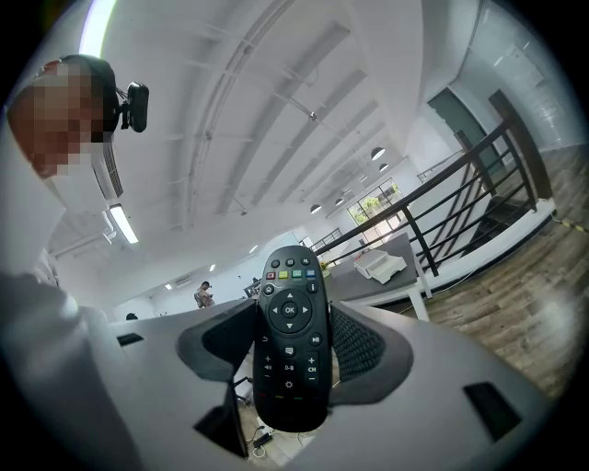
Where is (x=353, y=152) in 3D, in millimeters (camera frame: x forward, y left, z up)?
(5340, -2700, 3620)

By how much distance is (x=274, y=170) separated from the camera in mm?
4498

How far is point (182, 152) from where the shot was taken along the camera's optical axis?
6.289 ft

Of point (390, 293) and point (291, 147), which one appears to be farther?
point (291, 147)

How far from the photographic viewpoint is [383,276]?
67.3cm

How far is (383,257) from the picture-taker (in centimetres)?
83.0

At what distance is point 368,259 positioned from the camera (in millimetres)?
928

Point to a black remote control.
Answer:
[290, 341]

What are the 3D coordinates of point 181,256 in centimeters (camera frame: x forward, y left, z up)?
(373.3, 351.1, -69.2)

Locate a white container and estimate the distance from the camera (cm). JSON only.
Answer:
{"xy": [379, 264], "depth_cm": 82.5}

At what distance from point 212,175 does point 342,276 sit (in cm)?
353.2

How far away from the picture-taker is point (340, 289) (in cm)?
98.3

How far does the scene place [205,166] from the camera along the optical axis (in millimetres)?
2628

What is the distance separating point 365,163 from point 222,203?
684.3cm

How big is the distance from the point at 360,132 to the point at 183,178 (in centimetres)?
572.3

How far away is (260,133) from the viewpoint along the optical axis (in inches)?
103.29

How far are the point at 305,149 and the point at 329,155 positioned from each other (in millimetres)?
1259

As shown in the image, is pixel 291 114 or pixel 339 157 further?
pixel 339 157

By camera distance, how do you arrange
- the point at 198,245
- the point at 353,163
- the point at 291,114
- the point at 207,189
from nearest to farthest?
the point at 291,114 < the point at 207,189 < the point at 198,245 < the point at 353,163
